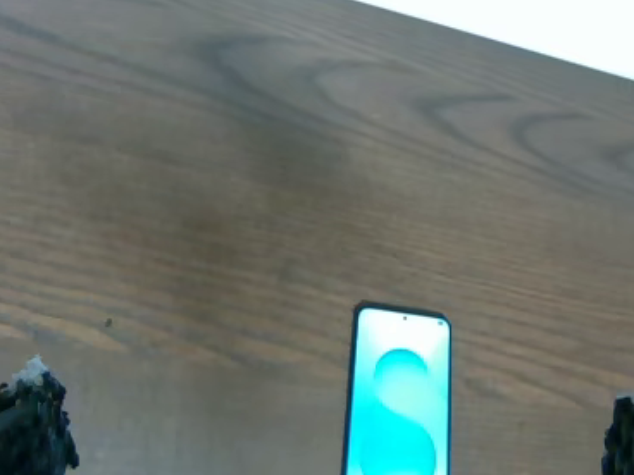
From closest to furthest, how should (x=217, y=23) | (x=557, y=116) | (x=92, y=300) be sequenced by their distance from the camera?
(x=92, y=300), (x=217, y=23), (x=557, y=116)

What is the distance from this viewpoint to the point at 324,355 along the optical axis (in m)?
0.401

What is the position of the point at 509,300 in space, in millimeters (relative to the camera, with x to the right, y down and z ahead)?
(158, 52, 452)

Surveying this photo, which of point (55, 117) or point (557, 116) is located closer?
point (55, 117)

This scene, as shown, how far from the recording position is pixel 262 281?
0.411 m

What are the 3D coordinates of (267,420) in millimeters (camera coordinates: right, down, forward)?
(-32, 123, 377)

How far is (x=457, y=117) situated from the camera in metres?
0.509

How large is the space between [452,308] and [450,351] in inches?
1.36

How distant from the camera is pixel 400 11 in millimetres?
538

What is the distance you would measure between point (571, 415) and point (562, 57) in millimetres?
363

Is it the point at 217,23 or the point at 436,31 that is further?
the point at 436,31

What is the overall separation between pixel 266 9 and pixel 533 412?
407 mm

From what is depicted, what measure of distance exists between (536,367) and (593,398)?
0.179 ft

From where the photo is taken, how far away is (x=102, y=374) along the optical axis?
1.195 ft

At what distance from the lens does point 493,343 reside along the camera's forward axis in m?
0.435

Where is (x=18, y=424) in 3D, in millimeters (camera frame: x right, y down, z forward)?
(-44, 28, 85)

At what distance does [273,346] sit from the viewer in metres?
0.395

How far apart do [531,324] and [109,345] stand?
32.0 cm

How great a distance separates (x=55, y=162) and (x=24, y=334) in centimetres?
12.4

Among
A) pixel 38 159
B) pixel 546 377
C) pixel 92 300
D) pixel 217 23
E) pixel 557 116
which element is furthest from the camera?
pixel 557 116

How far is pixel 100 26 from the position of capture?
0.456 metres

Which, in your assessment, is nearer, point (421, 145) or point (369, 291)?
point (369, 291)

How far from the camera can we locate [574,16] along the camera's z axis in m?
0.520
